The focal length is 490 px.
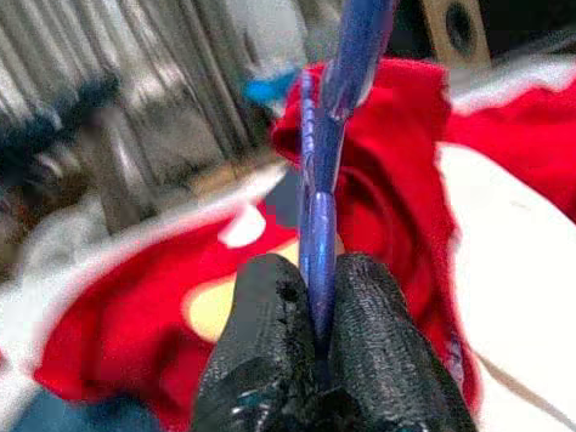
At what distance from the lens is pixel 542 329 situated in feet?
0.799

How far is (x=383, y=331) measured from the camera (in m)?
0.067

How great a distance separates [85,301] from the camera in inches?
10.79

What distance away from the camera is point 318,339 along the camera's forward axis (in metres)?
0.076

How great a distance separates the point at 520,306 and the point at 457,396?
215 millimetres

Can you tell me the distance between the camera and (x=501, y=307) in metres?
0.253

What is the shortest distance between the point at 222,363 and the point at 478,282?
0.763ft

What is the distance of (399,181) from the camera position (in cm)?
23.6

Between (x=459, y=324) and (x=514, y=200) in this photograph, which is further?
(x=514, y=200)

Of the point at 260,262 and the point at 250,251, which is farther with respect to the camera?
the point at 250,251

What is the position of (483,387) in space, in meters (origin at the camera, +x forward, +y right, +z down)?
(0.225, 0.090, 0.080)

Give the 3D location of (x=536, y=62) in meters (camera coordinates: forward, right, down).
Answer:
(0.916, 0.453, -0.280)

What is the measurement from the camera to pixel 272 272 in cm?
8.1

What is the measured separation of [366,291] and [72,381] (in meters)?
0.240

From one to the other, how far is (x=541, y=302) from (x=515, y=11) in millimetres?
838

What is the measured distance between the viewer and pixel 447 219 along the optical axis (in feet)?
0.882

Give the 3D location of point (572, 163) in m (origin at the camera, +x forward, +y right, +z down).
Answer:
(0.314, 0.180, -0.033)

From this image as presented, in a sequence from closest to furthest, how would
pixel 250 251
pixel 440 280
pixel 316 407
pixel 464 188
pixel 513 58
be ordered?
pixel 316 407 → pixel 440 280 → pixel 250 251 → pixel 464 188 → pixel 513 58

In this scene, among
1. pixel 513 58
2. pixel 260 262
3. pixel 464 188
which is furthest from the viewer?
pixel 513 58

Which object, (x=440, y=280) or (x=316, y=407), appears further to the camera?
(x=440, y=280)

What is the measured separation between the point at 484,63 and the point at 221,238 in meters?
0.835

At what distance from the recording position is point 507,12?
919mm
